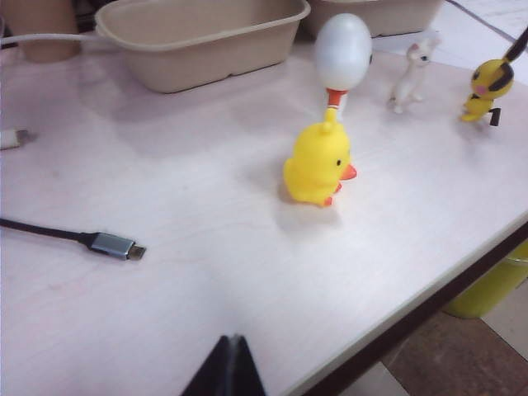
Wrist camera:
Query: In this wrist-cam shot, is the yellow duck at (319, 162) on the left or the right side of the fingers?
[a] left [b] right
Result: [b] right
Query: What's the camera's distance to the yellow duck at (319, 162)?
[a] 5.8 inches [b] 8.5 inches
Result: [b] 8.5 inches
